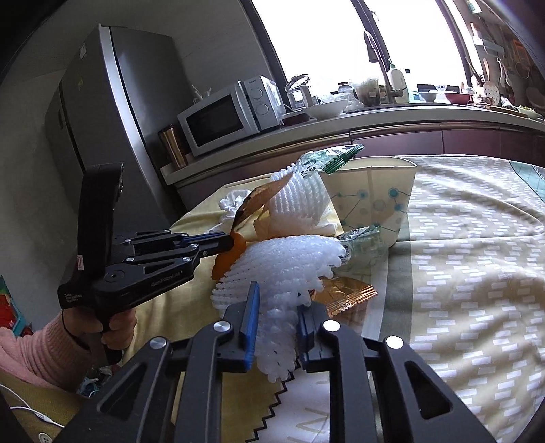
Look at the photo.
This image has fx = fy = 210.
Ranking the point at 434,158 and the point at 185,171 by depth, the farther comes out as the point at 185,171.
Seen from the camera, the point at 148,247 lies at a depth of 186 mm.
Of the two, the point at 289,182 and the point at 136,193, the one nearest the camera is the point at 289,182.
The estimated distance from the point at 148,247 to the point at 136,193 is 788 mm.
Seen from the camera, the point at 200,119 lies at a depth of 828 mm.
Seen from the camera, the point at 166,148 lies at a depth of 771 mm.
